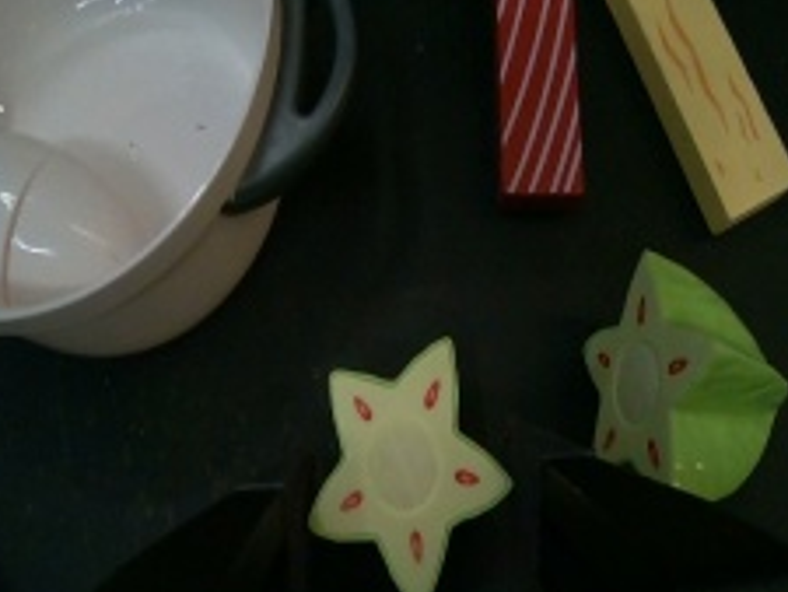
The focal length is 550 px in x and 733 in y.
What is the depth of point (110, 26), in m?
0.181
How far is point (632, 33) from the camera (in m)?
0.187
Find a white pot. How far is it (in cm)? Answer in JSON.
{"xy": [106, 127], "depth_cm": 17.8}
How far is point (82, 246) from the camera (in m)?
0.138
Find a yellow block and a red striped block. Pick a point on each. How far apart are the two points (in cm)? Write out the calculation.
Yellow block: at (702, 75), depth ≈ 17.9 cm
Red striped block: at (537, 57), depth ≈ 18.0 cm
Offset across the image ≈ 5.4 cm
Depth offset = 18.0 − 17.9 = 0.1 cm
Distance = √(offset across the image² + depth offset²) = √(5.4² + 0.1²) = 5.4 cm
